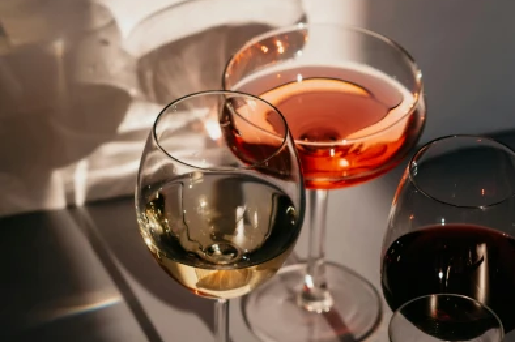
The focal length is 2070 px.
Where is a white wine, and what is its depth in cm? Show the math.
Pixel: (218, 231)
Edge pixels: (139, 222), (296, 239)
Apparent size = √((296 - 139)² + (239 - 222)²) = 158 px
True size ≈ 6.6 cm
Distance from the camera = focal length · true size / apparent size = 2070 · 6.6 / 158 = 86.5 cm
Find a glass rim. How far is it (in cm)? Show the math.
Pixel: (340, 29)
Edge pixels: (241, 47), (421, 92)
Apparent size = √((421 - 241)² + (92 - 47)²) = 186 px
True size ≈ 8.9 cm
Distance from the camera = focal length · true size / apparent size = 2070 · 8.9 / 186 = 99.0 cm
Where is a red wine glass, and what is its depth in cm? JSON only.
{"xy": [464, 252], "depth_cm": 85.9}
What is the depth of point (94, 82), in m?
1.018
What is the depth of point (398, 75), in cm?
100.4
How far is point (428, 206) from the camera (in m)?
0.856
